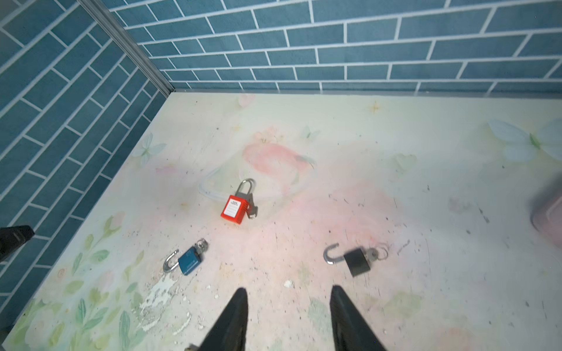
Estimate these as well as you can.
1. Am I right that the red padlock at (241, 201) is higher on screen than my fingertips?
Yes.
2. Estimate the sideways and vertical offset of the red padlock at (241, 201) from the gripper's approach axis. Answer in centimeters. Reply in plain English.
It's 8.4 centimetres left and 11.8 centimetres down.
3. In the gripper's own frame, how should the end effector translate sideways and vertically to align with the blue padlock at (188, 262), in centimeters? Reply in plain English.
You'd move 18.0 centimetres left and 20.2 centimetres down.
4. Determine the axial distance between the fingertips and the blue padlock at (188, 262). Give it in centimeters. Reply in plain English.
20.9 centimetres or so.
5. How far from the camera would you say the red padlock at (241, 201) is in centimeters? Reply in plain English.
It's about 39.0 centimetres away.
